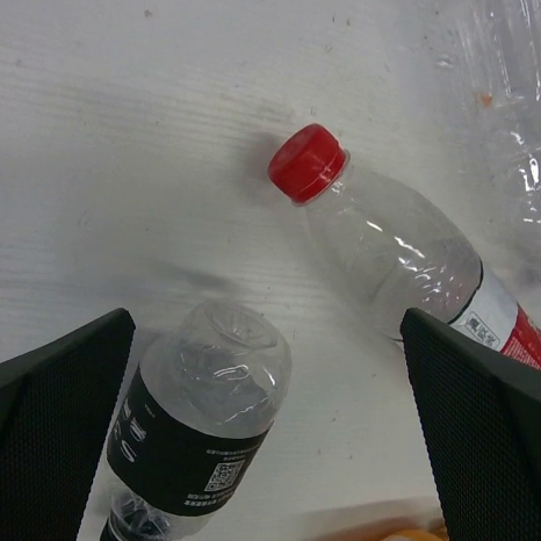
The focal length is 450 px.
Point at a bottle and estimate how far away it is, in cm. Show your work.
Location: (210, 383)
Edge pixels: (124, 399), (250, 459)
Size in pixels = sqrt((250 - 124)^2 + (459 - 399)^2) = 140 px
Actual size: about 5.9 cm
Depth = focal length * actual size / size in pixels = 450 * 5.9 / 140 = 19.0 cm
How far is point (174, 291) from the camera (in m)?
0.220
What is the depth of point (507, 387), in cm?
8.1
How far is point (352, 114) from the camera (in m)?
0.231
